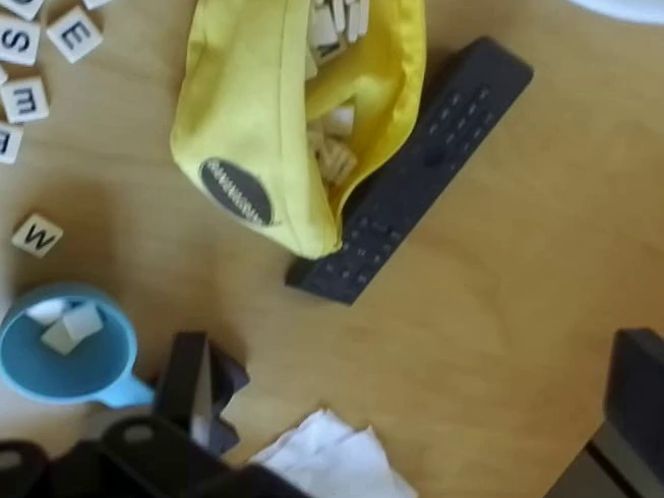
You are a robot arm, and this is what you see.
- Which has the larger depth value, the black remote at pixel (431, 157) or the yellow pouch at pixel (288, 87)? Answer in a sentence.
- Comparing the black remote at pixel (431, 157) with the yellow pouch at pixel (288, 87), the object at greater depth is the black remote.
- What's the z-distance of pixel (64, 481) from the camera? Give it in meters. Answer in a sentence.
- The depth of pixel (64, 481) is 0.107 m.
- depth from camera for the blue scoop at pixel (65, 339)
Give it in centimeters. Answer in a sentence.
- Relative to the camera, the blue scoop at pixel (65, 339) sits at a depth of 40.5 cm.
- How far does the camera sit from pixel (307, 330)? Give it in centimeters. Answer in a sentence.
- Pixel (307, 330) lies at roughly 48.5 cm from the camera.
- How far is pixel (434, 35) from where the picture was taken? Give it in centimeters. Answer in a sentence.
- From where the picture was taken, pixel (434, 35) is about 40.5 cm away.
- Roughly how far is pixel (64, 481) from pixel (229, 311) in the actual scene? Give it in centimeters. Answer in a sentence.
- A straight line from pixel (64, 481) to pixel (229, 311) would be 34.6 cm long.
